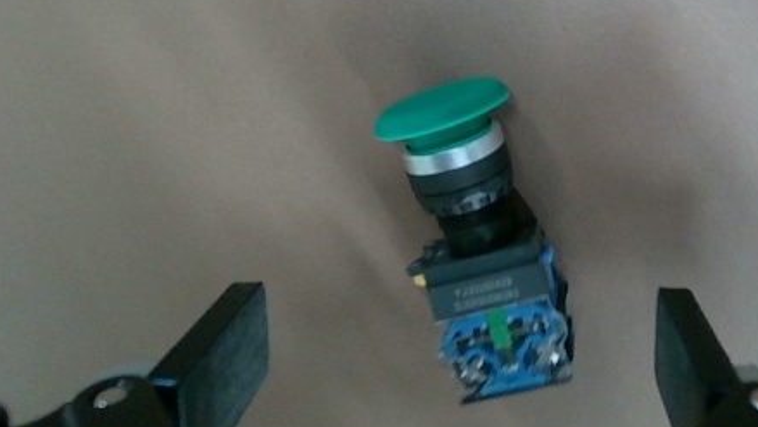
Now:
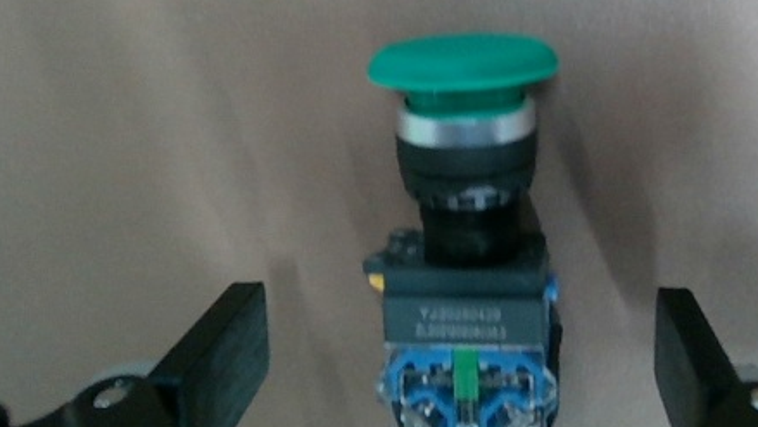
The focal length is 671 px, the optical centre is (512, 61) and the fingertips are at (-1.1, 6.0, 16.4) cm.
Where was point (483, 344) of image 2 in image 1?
[505, 304]
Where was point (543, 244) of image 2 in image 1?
[534, 224]
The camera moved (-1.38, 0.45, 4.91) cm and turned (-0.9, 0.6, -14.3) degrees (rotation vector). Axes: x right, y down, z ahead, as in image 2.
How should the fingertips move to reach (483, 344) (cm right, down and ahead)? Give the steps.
Same point in image 1: (505, 304)
Lens distortion: small
Corrected for the turn = (505, 304) rotated by (0.9, -0.6, 14.3) degrees = (440, 282)
Shift in y = 282 - 344 = -62 px
Pixels from centre = 282 - 61 = 221 px
Depth = (focal length * move down - pixels from centre * move ahead) / shift = (671 * 0.45 - 221 * 4.91) / (-62) = (301.95 - 1085.11) / (-62) = -783.16 / (-62) = 12.6 cm
Right of the camera = (x - centre x) * depth / focal length = (483 - 512) * 12.6 / 671 = -0.5 cm
Down from the camera = (y - centre y) * depth / focal length = (344 - 61) * 12.6 / 671 = 5.3 cm
From the fingertips = (right, down, depth) - fingertips = (-0.5, 5.3, 12.6) - (-1.1, 6.0, 16.4) = (0.6, -0.7, -3.8) cm
Would closing now pinch that exact spot? maybe
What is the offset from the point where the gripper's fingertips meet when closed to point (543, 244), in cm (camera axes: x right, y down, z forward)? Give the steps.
Same point in image 1: (534, 224)
Lens distortion: small
Corrected for the turn = (534, 224) rotated by (0.9, -0.6, 14.3) degrees = (487, 213)
Shift in x = 487 - 543 = -56 px
Pixels from centre = 487 - 512 = -25 px
Depth = (focal length * move right - pixels from centre * move ahead) / shift = (671 * (-1.38) - (-25) * 4.91) / (-56) = (-925.98 - (-122.75)) / (-56) = -803.23 / (-56) = 14.3 cm
Right of the camera = (x - centre x) * depth / focal length = (543 - 512) * 14.3 / 671 = 0.7 cm
Down from the camera = (y - centre y) * depth / focal length = (244 - 61) * 14.3 / 671 = 3.9 cm
From the fingertips = (right, down, depth) - fingertips = (0.7, 3.9, 14.3) - (-1.1, 6.0, 16.4) = (1.8, -2.1, -2.1) cm
Would closing now pinch that exact spot? no
